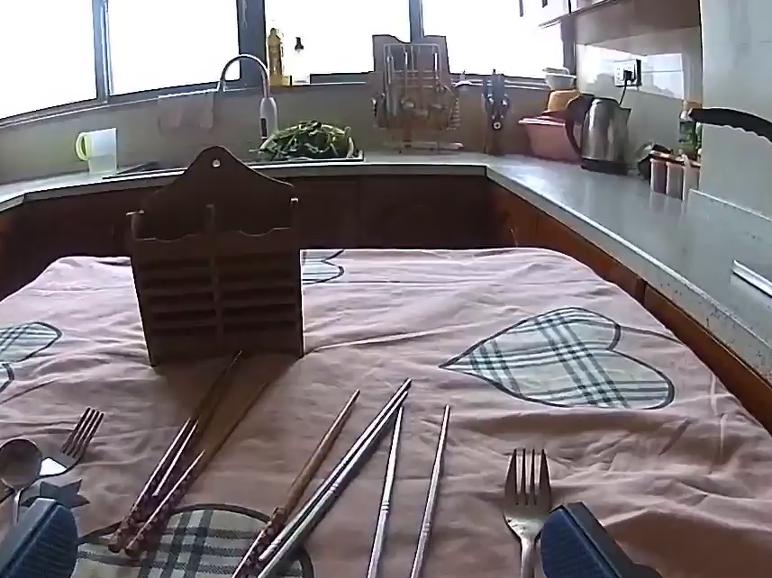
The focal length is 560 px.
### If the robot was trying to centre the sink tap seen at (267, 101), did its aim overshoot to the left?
No.

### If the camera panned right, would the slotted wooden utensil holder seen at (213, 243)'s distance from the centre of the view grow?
Yes.

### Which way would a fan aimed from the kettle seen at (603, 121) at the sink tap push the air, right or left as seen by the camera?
Left.

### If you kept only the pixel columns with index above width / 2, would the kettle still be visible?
Yes.

